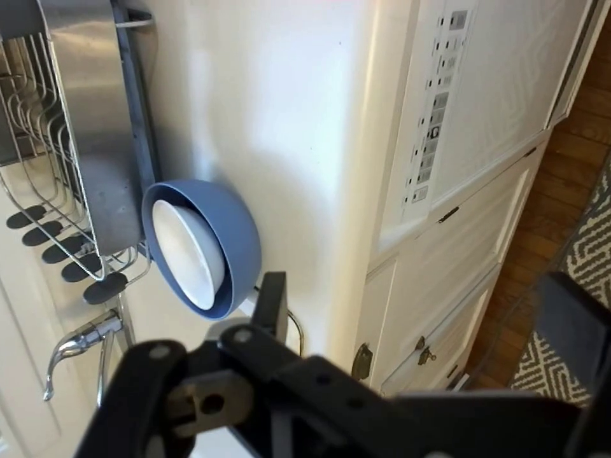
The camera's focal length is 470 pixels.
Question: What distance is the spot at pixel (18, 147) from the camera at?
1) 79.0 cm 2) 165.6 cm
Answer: 1

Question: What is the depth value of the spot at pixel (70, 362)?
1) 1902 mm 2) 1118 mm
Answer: 2

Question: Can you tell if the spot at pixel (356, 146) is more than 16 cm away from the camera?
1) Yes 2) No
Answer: 1

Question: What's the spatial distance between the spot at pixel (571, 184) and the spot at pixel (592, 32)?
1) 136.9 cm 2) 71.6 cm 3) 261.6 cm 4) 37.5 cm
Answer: 4

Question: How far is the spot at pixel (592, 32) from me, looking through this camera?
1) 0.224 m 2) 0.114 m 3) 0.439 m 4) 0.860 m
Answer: 4

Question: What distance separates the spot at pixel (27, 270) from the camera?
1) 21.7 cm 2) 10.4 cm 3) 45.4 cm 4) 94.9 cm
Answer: 4

